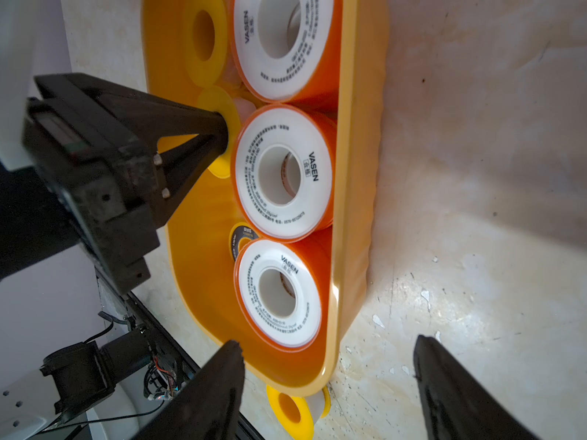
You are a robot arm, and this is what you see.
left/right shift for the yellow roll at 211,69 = left 83 millimeters
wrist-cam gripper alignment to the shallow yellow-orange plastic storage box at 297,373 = left 21 millimeters / down 63 millimeters
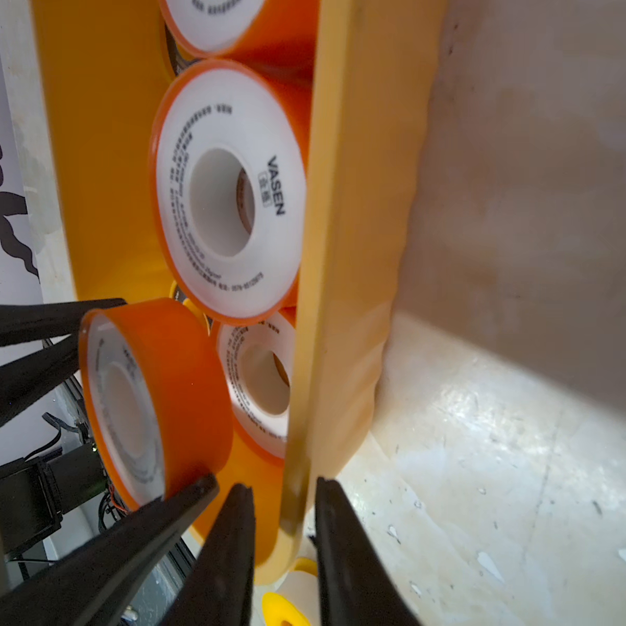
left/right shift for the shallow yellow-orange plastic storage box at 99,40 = left 86 millimeters
